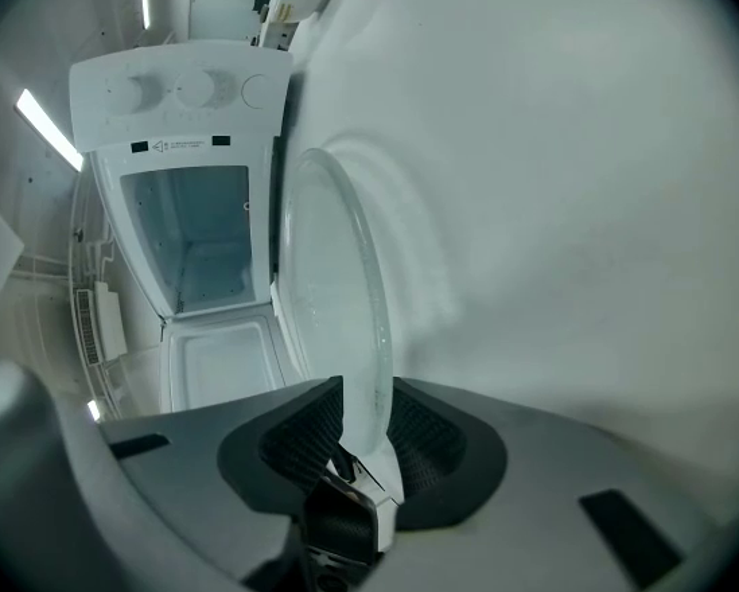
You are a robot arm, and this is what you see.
Need the closer of the point at (416, 299) and the point at (203, 291) to the camera.
point at (416, 299)

Find the distance between the point at (225, 312) and the camera. (Unit: centimetres) Number only.
35.8

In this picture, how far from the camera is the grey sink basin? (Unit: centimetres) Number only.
grey sink basin not found

